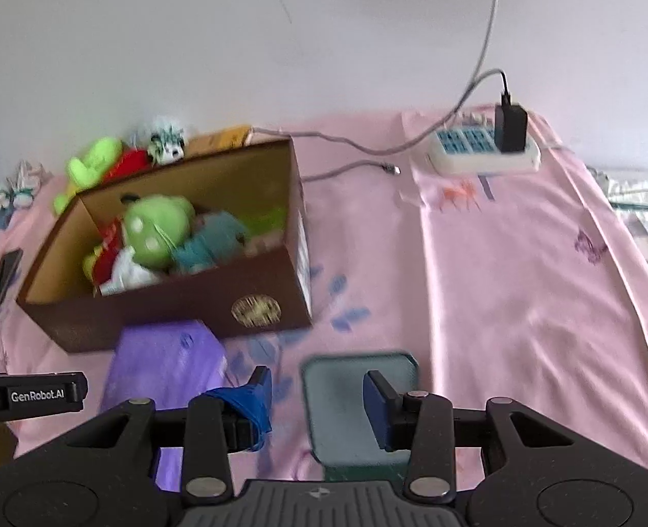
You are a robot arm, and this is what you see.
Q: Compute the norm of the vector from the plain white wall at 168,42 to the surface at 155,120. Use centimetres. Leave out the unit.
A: 15.7
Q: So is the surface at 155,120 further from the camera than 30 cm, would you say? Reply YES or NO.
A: YES.
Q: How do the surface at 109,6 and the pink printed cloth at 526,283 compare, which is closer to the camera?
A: pink printed cloth at 526,283
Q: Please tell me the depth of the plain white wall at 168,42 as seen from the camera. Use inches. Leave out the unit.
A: 23.1
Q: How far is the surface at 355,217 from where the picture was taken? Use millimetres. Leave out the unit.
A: 496
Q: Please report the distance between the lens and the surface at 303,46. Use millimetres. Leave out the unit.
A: 609
